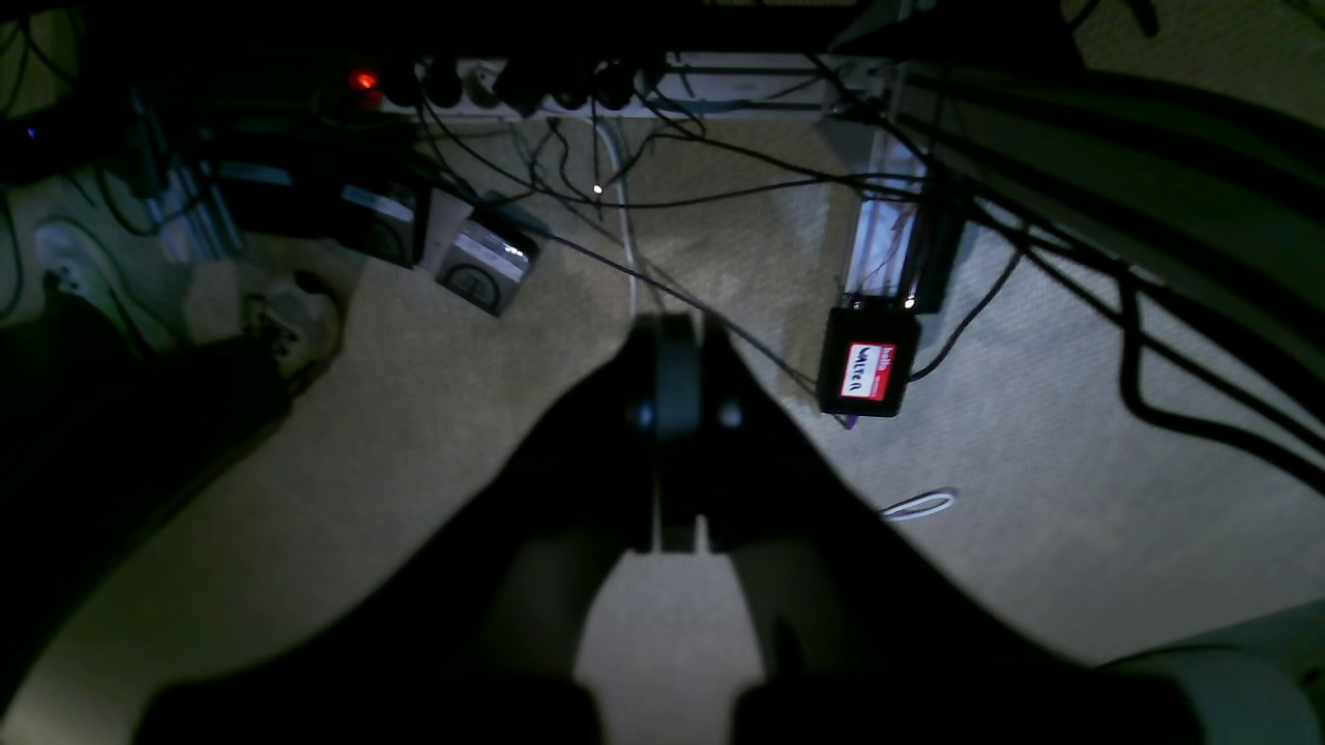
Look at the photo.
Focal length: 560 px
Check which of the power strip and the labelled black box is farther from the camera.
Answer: the labelled black box
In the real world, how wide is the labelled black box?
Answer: about 0.091 meters
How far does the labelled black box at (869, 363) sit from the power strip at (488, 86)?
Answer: about 0.440 meters
